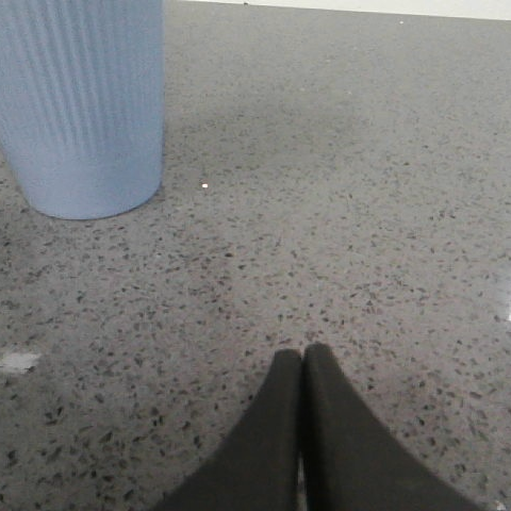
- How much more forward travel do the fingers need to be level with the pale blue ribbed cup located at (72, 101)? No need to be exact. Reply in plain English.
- The pale blue ribbed cup located at (72, 101) lies ahead of the gripper tips, along the gripper axis, by 8 cm.
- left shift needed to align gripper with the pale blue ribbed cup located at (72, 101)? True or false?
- true
